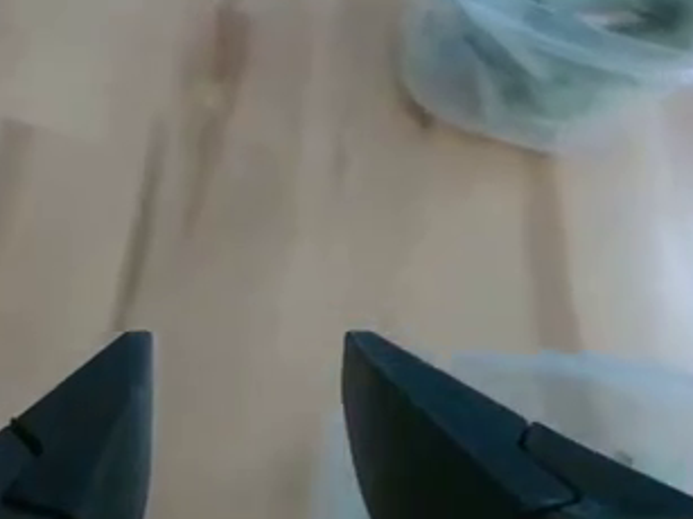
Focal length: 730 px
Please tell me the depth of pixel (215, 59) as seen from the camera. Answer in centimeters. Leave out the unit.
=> 22.8
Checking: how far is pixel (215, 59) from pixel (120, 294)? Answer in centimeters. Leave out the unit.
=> 8.7
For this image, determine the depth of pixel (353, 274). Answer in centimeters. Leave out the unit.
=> 21.3
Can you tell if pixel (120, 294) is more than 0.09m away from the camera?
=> yep
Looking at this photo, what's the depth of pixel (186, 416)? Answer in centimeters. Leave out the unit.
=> 17.6
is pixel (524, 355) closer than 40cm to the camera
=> yep
